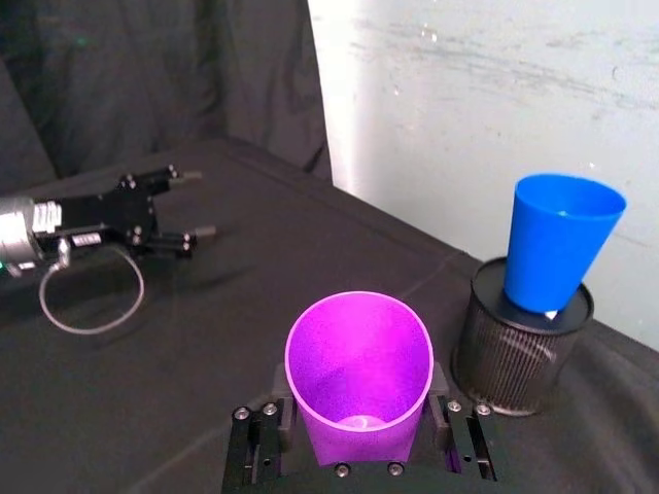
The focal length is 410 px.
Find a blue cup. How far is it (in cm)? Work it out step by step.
Position in the image: (550, 201)
Edge pixels: (557, 309), (573, 176)
Apparent size = √((573 - 557)² + (309 - 176)²) = 134 px
Actual size ≈ 9.2 cm
Distance = focal length · actual size / apparent size = 410 · 9.2 / 134 = 28.1 cm
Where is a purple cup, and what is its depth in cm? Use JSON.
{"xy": [357, 359], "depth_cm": 17.5}
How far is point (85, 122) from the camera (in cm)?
71.1
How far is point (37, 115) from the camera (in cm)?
66.0
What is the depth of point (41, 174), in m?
0.690
